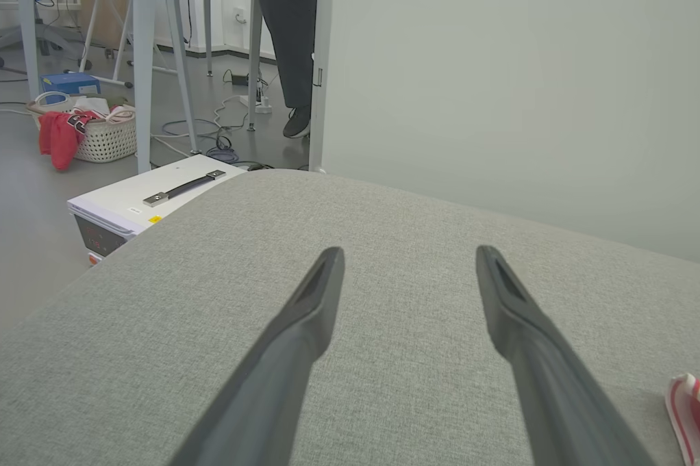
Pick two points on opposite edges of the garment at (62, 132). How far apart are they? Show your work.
True size ≈ 14.9 cm
Endpoints: (38, 118), (79, 142)
Apparent size = sqrt((79 - 38)^2 + (142 - 118)^2) = 48 px
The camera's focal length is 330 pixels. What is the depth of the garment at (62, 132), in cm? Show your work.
Depth = focal length * true size / apparent size = 330 * 14.9 / 48 = 102.4 cm
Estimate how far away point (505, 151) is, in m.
0.665
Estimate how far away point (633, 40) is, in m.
0.525
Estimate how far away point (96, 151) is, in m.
1.060
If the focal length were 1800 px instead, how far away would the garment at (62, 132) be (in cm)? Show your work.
Depth = focal length * true size / apparent size = 1800 * 14.9 / 48 = 558.8 cm
